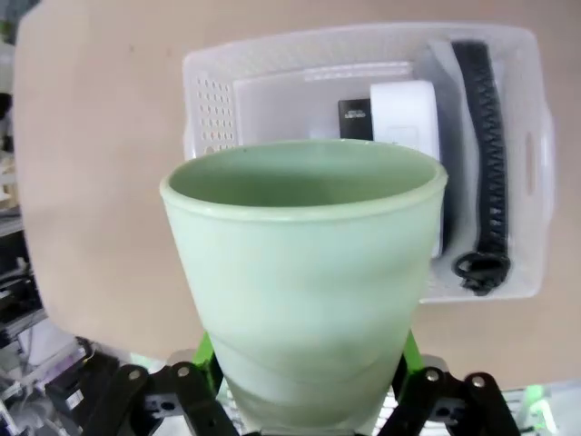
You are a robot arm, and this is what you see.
**Question:** Distance of point (551, 104) from the lens?
**Answer:** 0.234 metres

**Question:** Which is nearer to us in this shot, point (342, 335) or point (505, 310)?
**Answer:** point (342, 335)

**Question:** How far is point (35, 219) from where the picture was taken?
**Answer:** 0.453 metres

**Question:** Camera-wise, point (538, 136) or point (38, 110), which is closer?
**Answer:** point (538, 136)

**Question:** Point (35, 219) and point (342, 335): distance?
**Answer:** 0.596 metres

**Question:** How much distance separates the camera from point (381, 46)?
**Answer:** 0.227 metres

